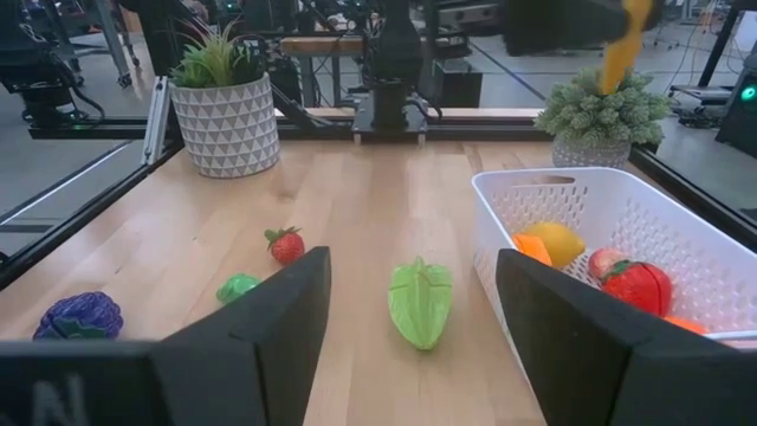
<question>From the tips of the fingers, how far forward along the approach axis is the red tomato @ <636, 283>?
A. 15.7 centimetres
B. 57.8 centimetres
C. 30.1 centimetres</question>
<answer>A</answer>
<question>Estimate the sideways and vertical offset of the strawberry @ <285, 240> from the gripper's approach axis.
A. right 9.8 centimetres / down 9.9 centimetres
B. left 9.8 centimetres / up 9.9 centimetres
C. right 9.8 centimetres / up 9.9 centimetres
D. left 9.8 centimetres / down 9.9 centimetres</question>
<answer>D</answer>
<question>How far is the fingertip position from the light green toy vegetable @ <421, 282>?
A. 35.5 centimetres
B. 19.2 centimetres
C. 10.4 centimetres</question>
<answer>B</answer>
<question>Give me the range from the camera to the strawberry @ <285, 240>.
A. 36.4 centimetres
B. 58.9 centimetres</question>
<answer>A</answer>
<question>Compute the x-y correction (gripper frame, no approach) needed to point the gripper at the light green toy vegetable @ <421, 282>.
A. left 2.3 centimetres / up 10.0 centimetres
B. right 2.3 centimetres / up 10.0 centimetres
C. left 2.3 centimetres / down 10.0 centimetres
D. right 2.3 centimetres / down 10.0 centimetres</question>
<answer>D</answer>
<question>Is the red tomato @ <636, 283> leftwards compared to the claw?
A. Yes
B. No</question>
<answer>B</answer>
